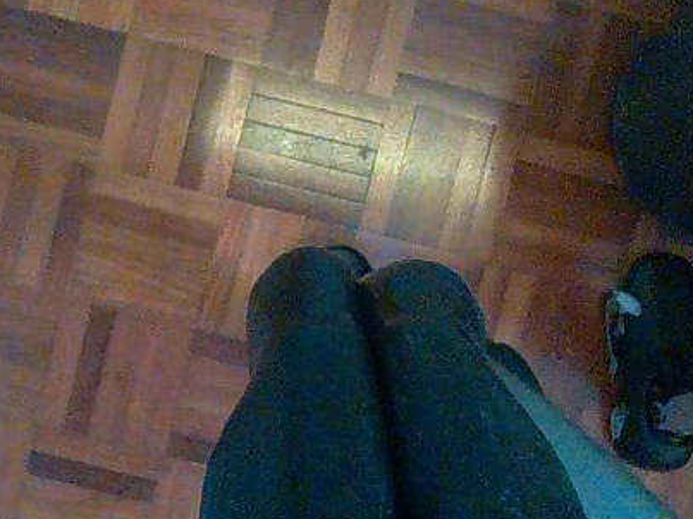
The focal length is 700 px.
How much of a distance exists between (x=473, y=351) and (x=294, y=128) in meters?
0.580

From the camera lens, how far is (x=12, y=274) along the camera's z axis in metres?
0.627

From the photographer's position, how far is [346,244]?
0.641m

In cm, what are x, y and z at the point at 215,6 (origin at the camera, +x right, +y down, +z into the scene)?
(-11.9, -23.1, 62.3)

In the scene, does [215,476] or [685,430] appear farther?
[685,430]

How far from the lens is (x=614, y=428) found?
2.177ft

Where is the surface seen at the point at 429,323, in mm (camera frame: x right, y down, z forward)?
(9, 7, 76)

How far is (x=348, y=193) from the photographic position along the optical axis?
0.641m

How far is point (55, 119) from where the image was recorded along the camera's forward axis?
62.0cm

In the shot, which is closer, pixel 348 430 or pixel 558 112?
pixel 348 430

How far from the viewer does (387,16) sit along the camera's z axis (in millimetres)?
633

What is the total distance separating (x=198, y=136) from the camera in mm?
629

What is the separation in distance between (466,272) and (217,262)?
0.757 feet

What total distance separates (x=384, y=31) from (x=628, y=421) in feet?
1.381

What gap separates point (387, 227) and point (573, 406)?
0.242 m

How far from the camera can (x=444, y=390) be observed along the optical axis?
6.5 cm

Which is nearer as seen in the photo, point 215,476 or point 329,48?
point 215,476
